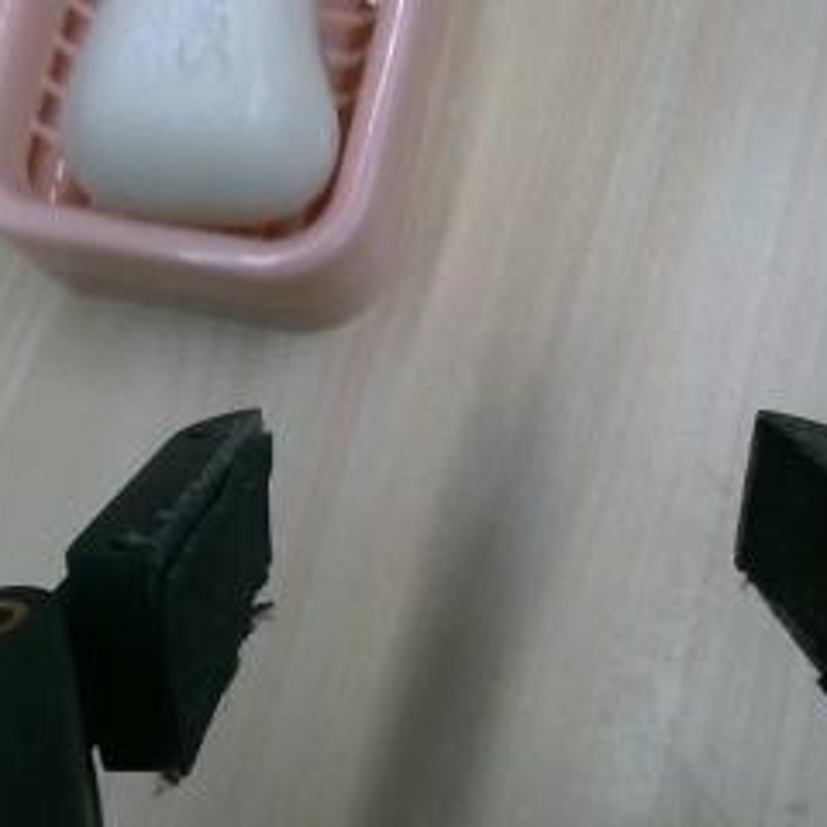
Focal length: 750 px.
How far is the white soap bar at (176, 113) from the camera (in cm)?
13.0
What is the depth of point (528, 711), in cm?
15.9
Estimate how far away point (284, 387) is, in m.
0.17
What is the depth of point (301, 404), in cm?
16.7
